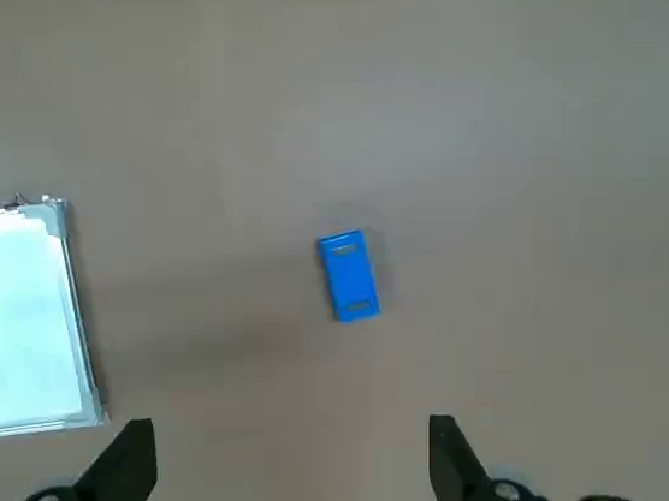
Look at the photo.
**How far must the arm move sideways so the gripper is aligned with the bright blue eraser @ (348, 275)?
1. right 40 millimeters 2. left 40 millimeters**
1

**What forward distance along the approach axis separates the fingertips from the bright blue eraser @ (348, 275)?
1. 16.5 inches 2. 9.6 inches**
1

